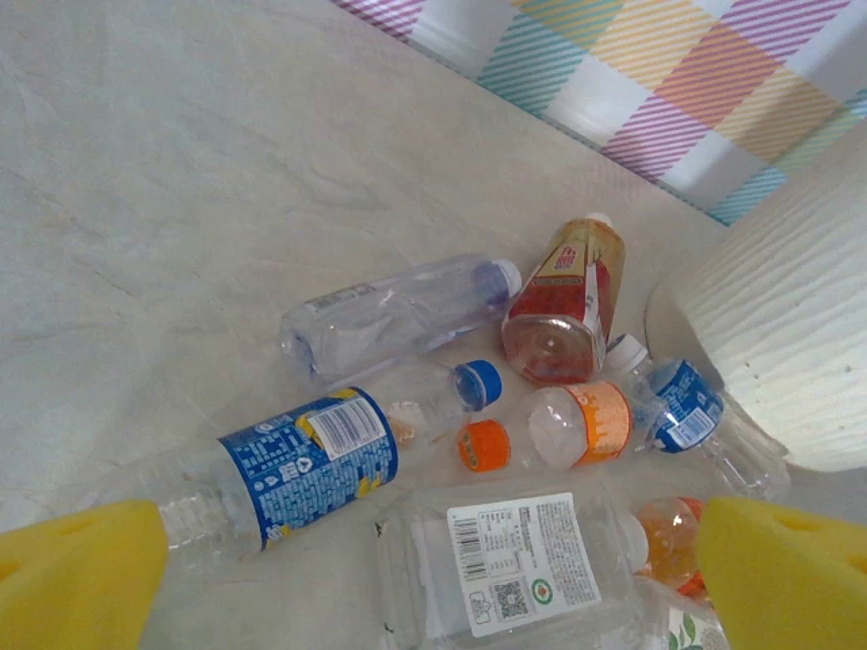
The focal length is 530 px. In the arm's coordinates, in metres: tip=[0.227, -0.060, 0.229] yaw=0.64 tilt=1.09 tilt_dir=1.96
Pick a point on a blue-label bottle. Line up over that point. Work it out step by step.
Blue-label bottle: pixel (305, 454)
Where the gripper would land: (232, 619)
Gap right in the image ≈ 0.012 m
Gap up in the image ≈ 0.065 m
Image right, in the arm's axes = (cos(yaw), sin(yaw)) = (cos(0.64), sin(0.64)) = (0.802, 0.597)
Image up, in the arm's axes = (-sin(yaw), cos(yaw)) = (-0.597, 0.802)
Move = gap right · image right + gap up · image up = 0.012 · (0.802, 0.597) + 0.065 · (-0.597, 0.802) = (-0.029, 0.059) m
Target = tip + move = (0.227, -0.060) + (-0.029, 0.059) = (0.198, -0.001) m
Distance to move = √((-0.029)² + 0.059²) = 0.066 m
Lined up to begin with (within 0.02 m)? 0.066 ≥ 0.02, so no
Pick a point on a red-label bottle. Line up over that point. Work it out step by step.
Red-label bottle: pixel (569, 290)
Where the gripper would land: (232, 619)
Gap right in the image ≈ 0.177 m
Gap up in the image ≈ 0.202 m
Image right, in the arm's axes = (cos(yaw), sin(yaw)) = (cos(0.64), sin(0.64)) = (0.802, 0.597)
Image up, in the arm's axes = (-sin(yaw), cos(yaw)) = (-0.597, 0.802)
Move = gap right · image right + gap up · image up = 0.177 · (0.802, 0.597) + 0.202 · (-0.597, 0.802) = (0.021, 0.268) m
Target = tip + move = (0.227, -0.060) + (0.021, 0.268) = (0.248, 0.208) m
Distance to move = √(0.021² + 0.268²) = 0.269 m
Lined up to begin with (within 0.02 m)? 0.269 ≥ 0.02, so no
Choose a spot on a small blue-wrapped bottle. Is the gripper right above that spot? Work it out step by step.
Small blue-wrapped bottle: pixel (684, 408)
Where the gripper would land: (232, 619)
Gap right in the image ≈ 0.282 m
Gap up in the image ≈ 0.139 m
Image right, in the arm's axes = (cos(yaw), sin(yaw)) = (cos(0.64), sin(0.64)) = (0.802, 0.597)
Image up, in the arm's axes = (-sin(yaw), cos(yaw)) = (-0.597, 0.802)
Move = gap right · image right + gap up · image up = 0.282 · (0.802, 0.597) + 0.139 · (-0.597, 0.802) = (0.143, 0.280) m
Target = tip + move = (0.227, -0.060) + (0.143, 0.280) = (0.370, 0.220) m
Distance to move = √(0.143² + 0.280²) = 0.314 m
Lined up (within 0.02 m)? 0.314 ≥ 0.02, so no
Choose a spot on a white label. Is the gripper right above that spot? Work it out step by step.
White label: pixel (522, 561)
Where the gripper would land: (232, 619)
Gap right in the image ≈ 0.134 m
Gap up in the image ≈ 0.027 m
Image right, in the arm's axes = (cos(yaw), sin(yaw)) = (cos(0.64), sin(0.64)) = (0.802, 0.597)
Image up, in the arm's axes = (-sin(yaw), cos(yaw)) = (-0.597, 0.802)
Move = gap right · image right + gap up · image up = 0.134 · (0.802, 0.597) + 0.027 · (-0.597, 0.802) = (0.091, 0.102) m
Target = tip + move = (0.227, -0.060) + (0.091, 0.102) = (0.318, 0.042) m
Distance to move = √(0.091² + 0.102²) = 0.137 m
Lined up (within 0.02 m)? 0.137 ≥ 0.02, so no
